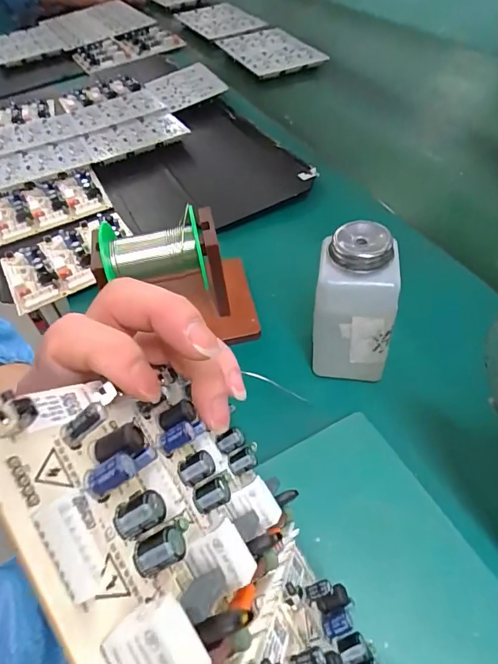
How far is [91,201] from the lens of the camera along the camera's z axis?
0.505 metres

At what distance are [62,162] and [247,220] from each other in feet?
0.902

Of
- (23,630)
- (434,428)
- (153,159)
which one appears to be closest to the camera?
(434,428)

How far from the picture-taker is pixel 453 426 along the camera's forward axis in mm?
319

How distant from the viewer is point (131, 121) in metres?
0.613

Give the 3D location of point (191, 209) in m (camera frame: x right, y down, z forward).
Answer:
(-0.045, -0.096, 0.332)

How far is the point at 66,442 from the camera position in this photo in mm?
122

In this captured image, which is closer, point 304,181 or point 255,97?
point 304,181

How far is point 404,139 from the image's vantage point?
0.885 meters

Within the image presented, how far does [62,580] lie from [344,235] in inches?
9.08

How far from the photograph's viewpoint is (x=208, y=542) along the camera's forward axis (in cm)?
13.4

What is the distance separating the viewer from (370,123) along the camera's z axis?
0.809 metres

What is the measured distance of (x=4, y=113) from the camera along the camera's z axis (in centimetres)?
70.6

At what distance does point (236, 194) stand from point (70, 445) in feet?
1.729

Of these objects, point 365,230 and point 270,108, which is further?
point 270,108

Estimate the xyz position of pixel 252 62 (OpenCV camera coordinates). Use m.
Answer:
(0.006, -0.451, 0.709)

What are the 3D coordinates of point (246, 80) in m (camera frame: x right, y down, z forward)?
(-0.005, -0.458, 0.768)

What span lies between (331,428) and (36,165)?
52.0 cm

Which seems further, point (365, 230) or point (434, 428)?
point (434, 428)

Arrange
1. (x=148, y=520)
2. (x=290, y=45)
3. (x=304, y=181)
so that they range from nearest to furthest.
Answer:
(x=148, y=520)
(x=304, y=181)
(x=290, y=45)

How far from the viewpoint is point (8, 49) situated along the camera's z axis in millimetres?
916

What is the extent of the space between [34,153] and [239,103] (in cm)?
31.2

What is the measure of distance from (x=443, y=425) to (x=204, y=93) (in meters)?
0.585
